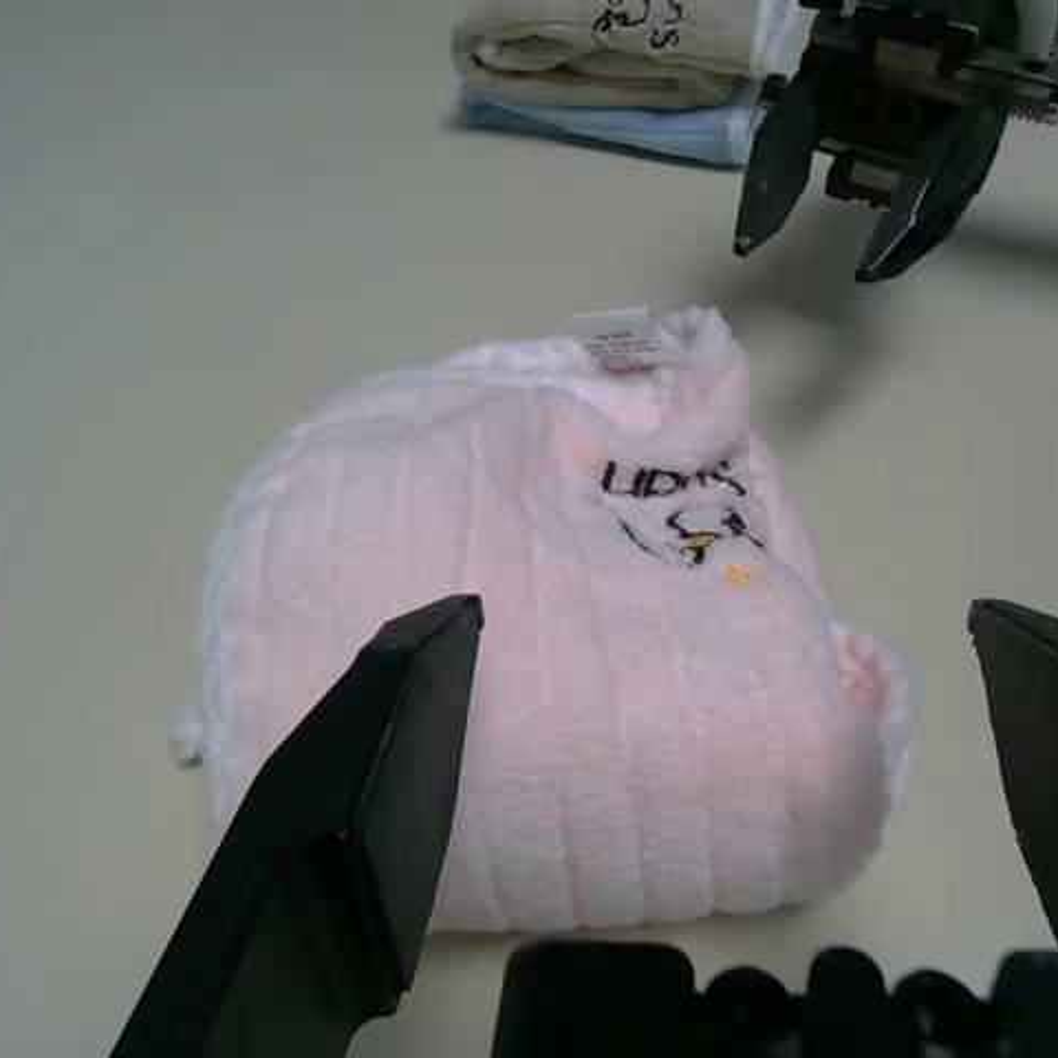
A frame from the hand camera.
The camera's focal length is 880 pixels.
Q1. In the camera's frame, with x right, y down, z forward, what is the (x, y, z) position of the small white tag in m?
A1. -0.006, -0.056, 0.247

